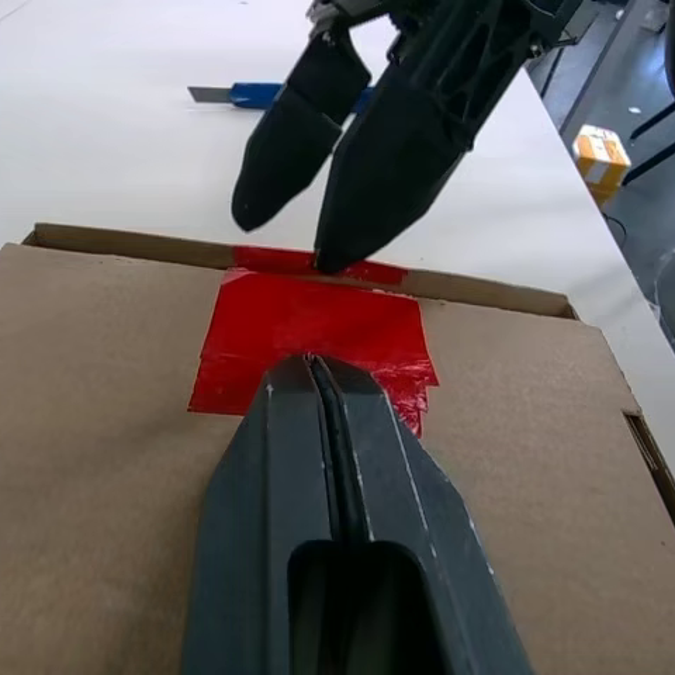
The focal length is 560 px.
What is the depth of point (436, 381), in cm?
11.1
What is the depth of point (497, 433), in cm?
10.5
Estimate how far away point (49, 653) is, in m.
0.070
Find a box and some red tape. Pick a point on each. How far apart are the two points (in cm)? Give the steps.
Box: pixel (10, 509), depth ≈ 8.6 cm
Red tape: pixel (269, 317), depth ≈ 12.0 cm
Difference in the image plane ≈ 5.1 cm
Depth difference = 12.0 − 8.6 = 3.4 cm
Total distance = √(difference in the image plane² + depth difference²) = √(5.1² + 3.4²) = 6.1 cm
